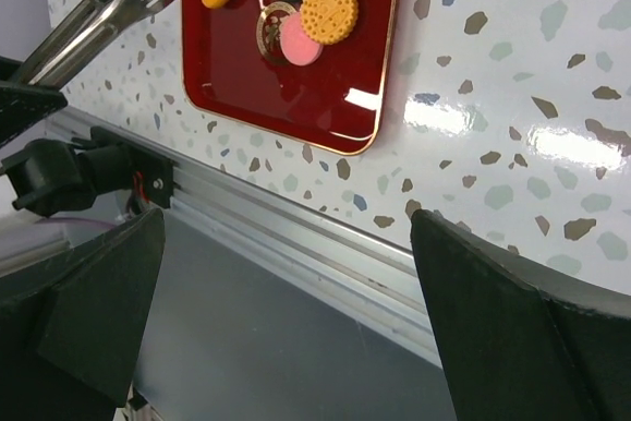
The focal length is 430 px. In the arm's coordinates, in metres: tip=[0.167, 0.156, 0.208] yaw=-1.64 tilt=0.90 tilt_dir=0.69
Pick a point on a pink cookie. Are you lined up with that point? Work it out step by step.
Pink cookie: at (300, 49)
Going straight down, the gripper lands at: (480, 133)
Gap right in the picture: about -0.149 m
Gap up in the picture: about 0.055 m
Picture right, in the arm's axes = (cos(yaw), sin(yaw)) = (cos(-1.64), sin(-1.64)) = (-0.069, -0.998)
Picture up, in the arm's axes = (-sin(yaw), cos(yaw)) = (0.998, -0.069)
Move = gap right * picture right + gap up * picture up = -0.149 * (-0.069, -0.998) + 0.055 * (0.998, -0.069) = (0.065, 0.145) m
New position = tip + move = (0.167, 0.156) + (0.065, 0.145) = (0.232, 0.301) m
Length of the move = sqrt(0.065^2 + 0.145^2) = 0.159 m
Lined up (within 0.02 m)? 0.159 >= 0.02, so no
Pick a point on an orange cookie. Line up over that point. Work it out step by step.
Orange cookie: at (329, 11)
Going straight down, the gripper lands at: (480, 133)
Gap right in the picture: about -0.114 m
Gap up in the picture: about 0.083 m
Picture right, in the arm's axes = (cos(yaw), sin(yaw)) = (cos(-1.64), sin(-1.64)) = (-0.069, -0.998)
Picture up, in the arm's axes = (-sin(yaw), cos(yaw)) = (0.998, -0.069)
Move = gap right * picture right + gap up * picture up = -0.114 * (-0.069, -0.998) + 0.083 * (0.998, -0.069) = (0.091, 0.108) m
New position = tip + move = (0.167, 0.156) + (0.091, 0.108) = (0.258, 0.264) m
Length of the move = sqrt(0.091^2 + 0.108^2) = 0.141 m
Lined up before the move (within 0.02 m)? 0.141 >= 0.02, so no
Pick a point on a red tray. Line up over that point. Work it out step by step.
Red tray: at (324, 104)
Going straight down, the gripper lands at: (480, 133)
Gap right in the picture: about -0.131 m
Gap up in the picture: about 0.009 m
Picture right, in the arm's axes = (cos(yaw), sin(yaw)) = (cos(-1.64), sin(-1.64)) = (-0.069, -0.998)
Picture up, in the arm's axes = (-sin(yaw), cos(yaw)) = (0.998, -0.069)
Move = gap right * picture right + gap up * picture up = -0.131 * (-0.069, -0.998) + 0.009 * (0.998, -0.069) = (0.018, 0.130) m
New position = tip + move = (0.167, 0.156) + (0.018, 0.130) = (0.185, 0.286) m
Length of the move = sqrt(0.018^2 + 0.130^2) = 0.131 m
Lined up before the move (within 0.02 m)? 0.131 >= 0.02, so no
